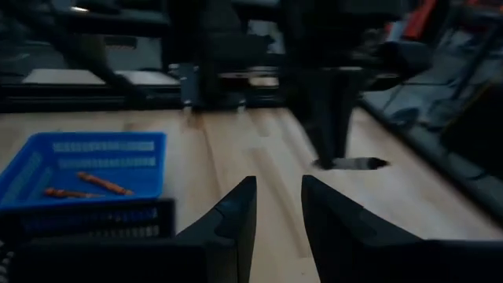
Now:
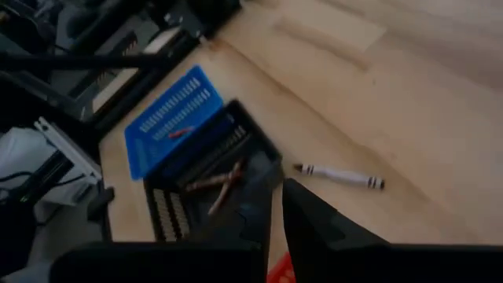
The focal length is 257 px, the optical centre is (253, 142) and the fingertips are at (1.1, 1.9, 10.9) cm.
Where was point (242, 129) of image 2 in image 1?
[157, 230]
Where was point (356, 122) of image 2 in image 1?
out of view
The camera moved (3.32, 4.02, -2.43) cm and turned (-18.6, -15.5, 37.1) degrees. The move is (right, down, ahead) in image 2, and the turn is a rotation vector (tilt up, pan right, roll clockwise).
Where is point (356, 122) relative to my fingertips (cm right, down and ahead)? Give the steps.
In image 1: out of view, so can't triangulate
Estimated depth ≈ 27.0 cm
Right of the camera = (x - centre x) * depth / focal length = (356 - 253) * 27.0 / 257 = 10.8 cm
Down from the camera = (y - centre y) * depth / focal length = (122 - 142) * 27.0 / 257 = -2.1 cm
From the fingertips = (right, down, depth) - fingertips = (10.8, -2.1, 27.0) - (1.1, 1.9, 10.9) = (9.7, -4.0, 16.1) cm
Between the fingers? no
